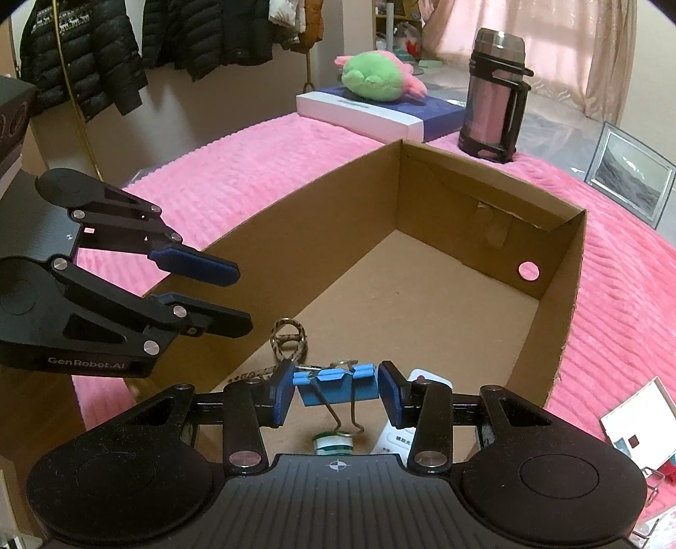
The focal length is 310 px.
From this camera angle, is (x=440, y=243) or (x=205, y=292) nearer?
(x=205, y=292)

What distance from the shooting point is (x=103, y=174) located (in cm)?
109.5

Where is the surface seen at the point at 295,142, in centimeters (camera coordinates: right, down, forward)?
(-8.6, -31.5, 61.2)

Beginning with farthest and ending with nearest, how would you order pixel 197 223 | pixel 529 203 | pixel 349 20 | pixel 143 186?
1. pixel 349 20
2. pixel 143 186
3. pixel 197 223
4. pixel 529 203

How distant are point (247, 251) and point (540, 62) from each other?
2.11 meters

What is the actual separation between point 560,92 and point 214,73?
193.7 centimetres

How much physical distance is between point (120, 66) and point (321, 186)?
3.277ft

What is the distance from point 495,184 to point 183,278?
10.85 inches

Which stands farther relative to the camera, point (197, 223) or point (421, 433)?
point (197, 223)

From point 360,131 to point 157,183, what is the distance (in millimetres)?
447

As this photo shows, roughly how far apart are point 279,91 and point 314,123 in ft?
3.40

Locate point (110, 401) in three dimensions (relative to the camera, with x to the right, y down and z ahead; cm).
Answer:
(-22.8, 11.1, 24.4)

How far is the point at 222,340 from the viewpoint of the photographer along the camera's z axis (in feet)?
0.80

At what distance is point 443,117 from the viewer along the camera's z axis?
0.61 metres

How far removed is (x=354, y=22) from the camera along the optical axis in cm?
132.7

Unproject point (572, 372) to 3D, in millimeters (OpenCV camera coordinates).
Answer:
(236, 81, 244)

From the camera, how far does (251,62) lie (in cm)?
89.0

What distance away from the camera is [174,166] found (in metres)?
0.59

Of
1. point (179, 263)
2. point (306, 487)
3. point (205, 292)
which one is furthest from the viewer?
point (205, 292)

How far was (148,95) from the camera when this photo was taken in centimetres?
104.2

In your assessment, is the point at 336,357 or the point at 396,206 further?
the point at 396,206

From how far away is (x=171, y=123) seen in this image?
1206 mm

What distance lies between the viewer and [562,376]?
0.24 meters
